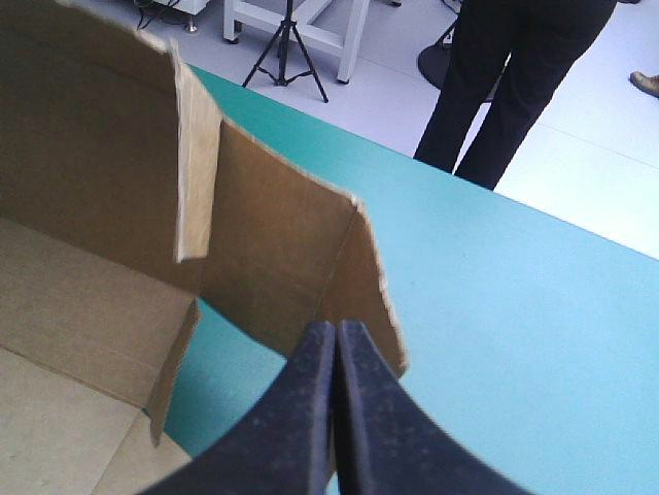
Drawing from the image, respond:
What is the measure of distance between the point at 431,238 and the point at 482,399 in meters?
0.20

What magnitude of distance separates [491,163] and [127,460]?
4.644ft

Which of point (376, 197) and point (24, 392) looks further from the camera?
point (376, 197)

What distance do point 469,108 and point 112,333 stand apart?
131.1cm

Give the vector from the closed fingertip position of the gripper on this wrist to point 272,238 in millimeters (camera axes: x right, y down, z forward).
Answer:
(-35, -23, 183)

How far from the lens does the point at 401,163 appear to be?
705 mm

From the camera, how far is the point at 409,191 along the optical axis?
673 mm

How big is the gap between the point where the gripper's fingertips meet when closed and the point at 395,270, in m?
0.47

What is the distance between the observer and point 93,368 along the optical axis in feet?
1.40

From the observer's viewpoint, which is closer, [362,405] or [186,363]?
[362,405]

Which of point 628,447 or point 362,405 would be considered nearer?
point 362,405

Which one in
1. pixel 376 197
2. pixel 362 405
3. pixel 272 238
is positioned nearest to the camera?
pixel 362 405

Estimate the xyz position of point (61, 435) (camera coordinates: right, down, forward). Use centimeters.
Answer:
(-20.7, 16.4, 39.8)

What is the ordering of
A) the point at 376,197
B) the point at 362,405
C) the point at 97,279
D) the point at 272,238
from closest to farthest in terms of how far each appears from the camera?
the point at 362,405, the point at 272,238, the point at 97,279, the point at 376,197

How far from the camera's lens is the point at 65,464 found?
0.39m

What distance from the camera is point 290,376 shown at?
0.09m

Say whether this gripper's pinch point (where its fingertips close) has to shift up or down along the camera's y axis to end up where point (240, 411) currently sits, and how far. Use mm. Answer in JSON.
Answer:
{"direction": "down", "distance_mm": 135}

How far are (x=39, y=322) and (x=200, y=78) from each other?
0.43 meters

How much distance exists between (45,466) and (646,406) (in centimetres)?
55.7

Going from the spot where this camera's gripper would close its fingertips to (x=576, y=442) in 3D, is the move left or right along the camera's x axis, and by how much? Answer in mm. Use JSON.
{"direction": "right", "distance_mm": 234}

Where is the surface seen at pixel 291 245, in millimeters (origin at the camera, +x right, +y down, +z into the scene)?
(-22, 13, 300)

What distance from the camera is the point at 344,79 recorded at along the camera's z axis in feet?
6.97

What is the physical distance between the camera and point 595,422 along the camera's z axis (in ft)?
1.66

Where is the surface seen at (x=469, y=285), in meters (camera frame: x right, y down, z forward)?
(0.163, 0.071, 0.590)

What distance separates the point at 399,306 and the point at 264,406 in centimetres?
48.4

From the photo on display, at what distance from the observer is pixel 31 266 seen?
1.401ft

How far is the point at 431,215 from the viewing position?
0.65 meters
